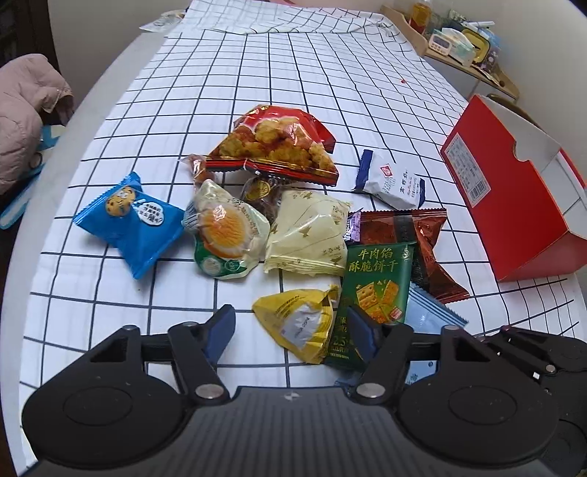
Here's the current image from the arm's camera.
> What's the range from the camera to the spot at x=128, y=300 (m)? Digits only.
0.170
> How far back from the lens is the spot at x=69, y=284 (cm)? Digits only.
16.3
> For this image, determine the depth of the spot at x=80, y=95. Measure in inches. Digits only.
29.8
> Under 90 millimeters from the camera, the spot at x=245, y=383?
no
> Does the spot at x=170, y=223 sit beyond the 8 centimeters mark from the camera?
yes
